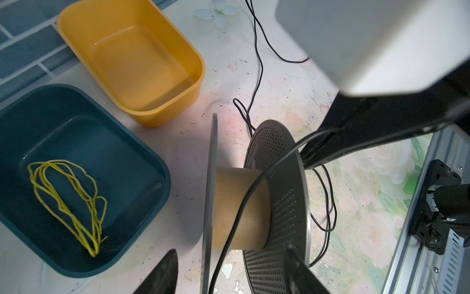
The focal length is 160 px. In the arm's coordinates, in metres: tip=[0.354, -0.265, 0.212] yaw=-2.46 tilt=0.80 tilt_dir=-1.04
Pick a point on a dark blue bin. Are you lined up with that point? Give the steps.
Dark blue bin: pixel (162, 165)
Going straight down, the gripper lands at: (209, 232)
Gap right in the picture ≈ -0.071 m
Gap up in the picture ≈ 0.087 m
Picture right, in the arm's axes = (cos(yaw), sin(yaw)) = (cos(-2.46), sin(-2.46)) = (-0.777, -0.630)
Picture up, in the arm's axes = (-sin(yaw), cos(yaw)) = (0.630, -0.777)
Move = gap right * picture right + gap up * picture up = -0.071 * (-0.777, -0.630) + 0.087 * (0.630, -0.777) = (0.110, -0.023) m
Goal = tip + move = (0.354, -0.265) + (0.110, -0.023) = (0.464, -0.288) m
Distance to move = sqrt(0.110^2 + (-0.023)^2) = 0.112 m
Lined up (within 0.02 m)? 0.112 >= 0.02, so no
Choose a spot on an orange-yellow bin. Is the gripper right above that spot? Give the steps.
Orange-yellow bin: pixel (162, 116)
Going straight down, the gripper lands at: (209, 232)
Gap right in the picture ≈ -0.087 m
Gap up in the picture ≈ 0.177 m
Picture right, in the arm's axes = (cos(yaw), sin(yaw)) = (cos(-2.46), sin(-2.46)) = (-0.777, -0.630)
Picture up, in the arm's axes = (-sin(yaw), cos(yaw)) = (0.630, -0.777)
Move = gap right * picture right + gap up * picture up = -0.087 * (-0.777, -0.630) + 0.177 * (0.630, -0.777) = (0.179, -0.083) m
Goal = tip + move = (0.354, -0.265) + (0.179, -0.083) = (0.533, -0.348) m
Distance to move = sqrt(0.179^2 + (-0.083)^2) = 0.197 m
Lined up (within 0.02 m)? 0.197 >= 0.02, so no
